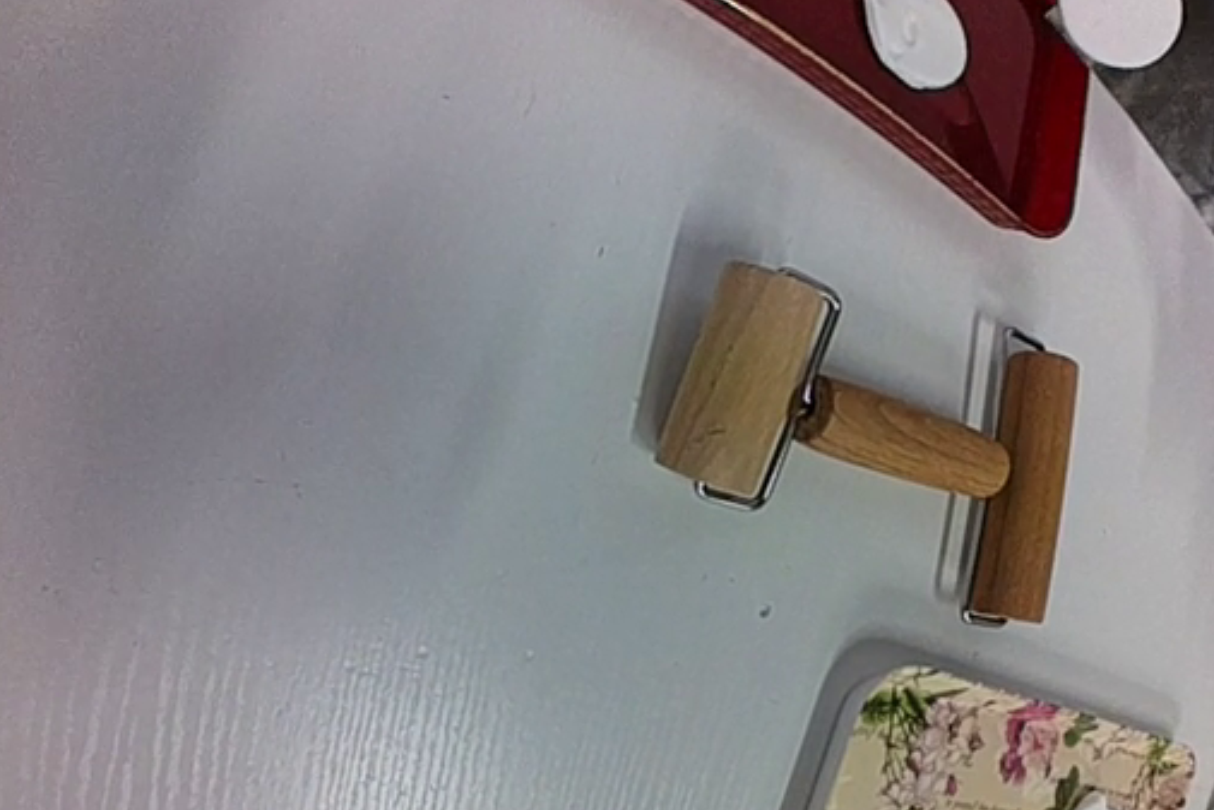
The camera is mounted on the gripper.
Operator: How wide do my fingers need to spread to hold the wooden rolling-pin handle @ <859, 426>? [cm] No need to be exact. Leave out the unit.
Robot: 2
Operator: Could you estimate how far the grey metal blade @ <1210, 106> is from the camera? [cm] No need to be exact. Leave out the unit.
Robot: 28
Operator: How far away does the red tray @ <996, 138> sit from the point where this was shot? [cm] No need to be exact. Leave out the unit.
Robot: 32
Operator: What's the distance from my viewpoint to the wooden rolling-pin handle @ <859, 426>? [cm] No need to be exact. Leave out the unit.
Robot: 24
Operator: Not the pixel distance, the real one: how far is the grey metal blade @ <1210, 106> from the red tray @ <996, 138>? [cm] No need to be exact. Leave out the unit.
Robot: 10
